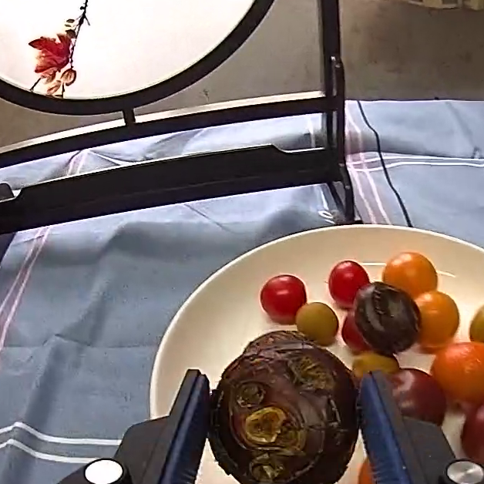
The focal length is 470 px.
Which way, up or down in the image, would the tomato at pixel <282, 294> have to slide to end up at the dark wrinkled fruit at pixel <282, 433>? down
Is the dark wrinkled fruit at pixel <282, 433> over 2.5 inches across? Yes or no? no
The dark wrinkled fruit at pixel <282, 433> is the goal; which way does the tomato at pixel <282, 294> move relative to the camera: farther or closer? closer
